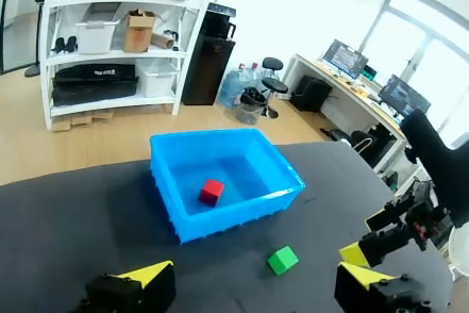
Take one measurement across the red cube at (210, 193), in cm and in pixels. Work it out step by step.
Actual size ≈ 4.2 cm
Edge pixels: (205, 203), (217, 181)
Size in pixels = sqrt((217 - 205)^2 + (203 - 181)^2) = 25 px
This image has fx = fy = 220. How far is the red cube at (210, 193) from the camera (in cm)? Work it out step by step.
Depth = focal length * actual size / size in pixels = 220 * 4.2 / 25 = 37.0 cm
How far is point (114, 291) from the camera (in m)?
0.06
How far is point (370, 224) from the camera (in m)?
0.27
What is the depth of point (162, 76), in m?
1.47
